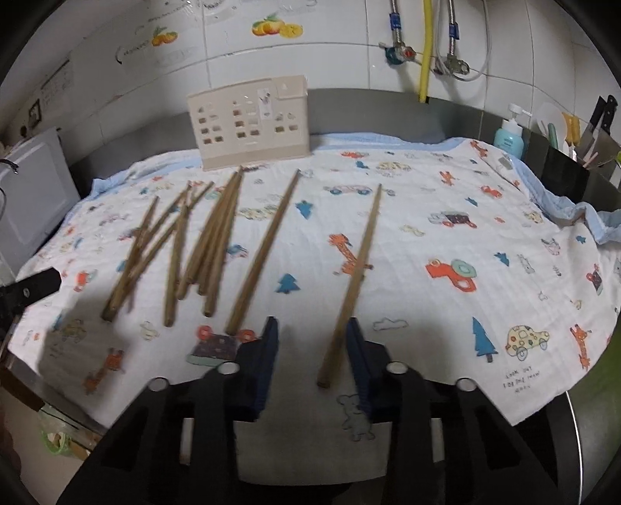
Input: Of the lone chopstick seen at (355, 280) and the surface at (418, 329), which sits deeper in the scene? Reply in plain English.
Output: Of the lone chopstick seen at (355, 280) and the surface at (418, 329), the more distant from the viewpoint is the lone chopstick seen at (355, 280).
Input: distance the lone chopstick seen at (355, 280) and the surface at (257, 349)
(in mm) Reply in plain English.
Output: The vector from the lone chopstick seen at (355, 280) to the surface at (257, 349) has a length of 95mm.
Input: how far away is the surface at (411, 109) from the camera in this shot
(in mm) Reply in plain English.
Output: The z-distance from the camera to the surface at (411, 109) is 407mm.
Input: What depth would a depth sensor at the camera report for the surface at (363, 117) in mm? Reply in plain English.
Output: The photo places the surface at (363, 117) at a depth of 424mm.
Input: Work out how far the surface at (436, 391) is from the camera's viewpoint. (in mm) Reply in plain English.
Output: Along the camera's viewing axis, the surface at (436, 391) is 66mm out.
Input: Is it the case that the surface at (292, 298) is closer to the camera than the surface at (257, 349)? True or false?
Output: false
